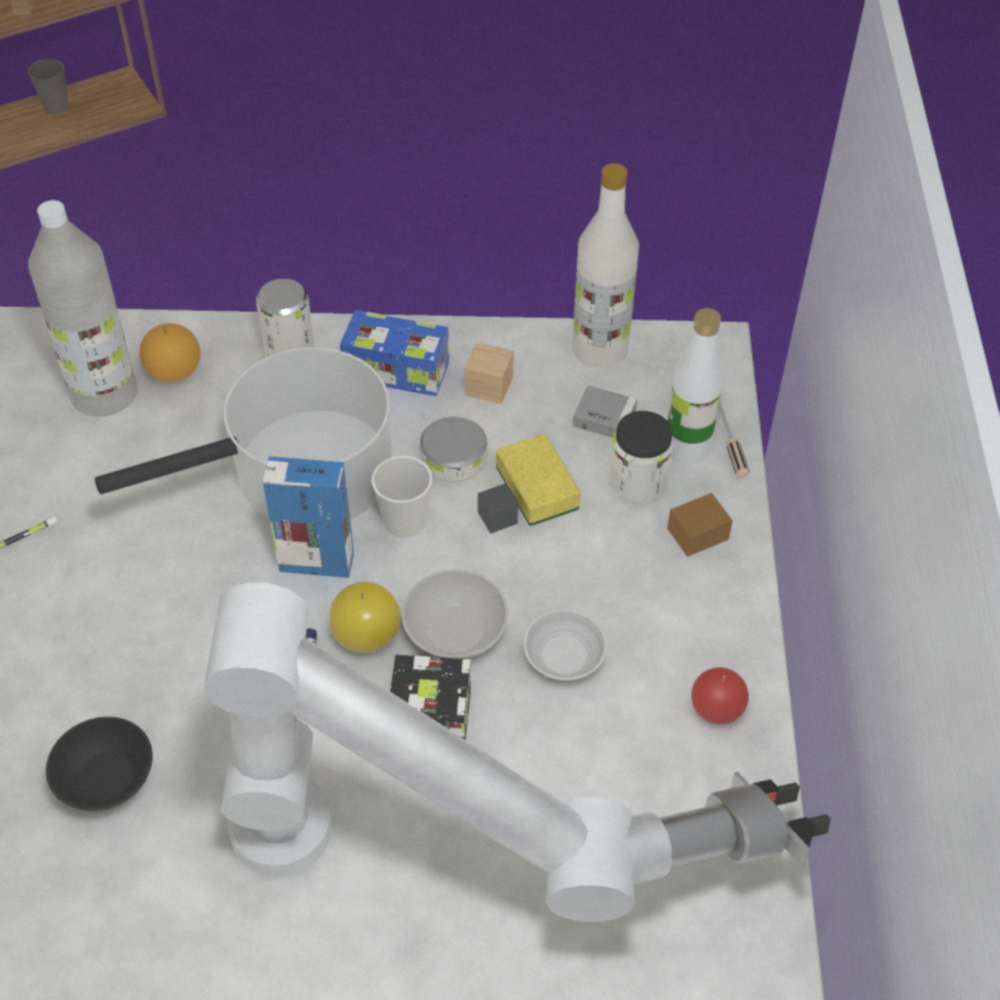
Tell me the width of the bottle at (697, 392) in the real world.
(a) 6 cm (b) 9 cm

(a) 6 cm

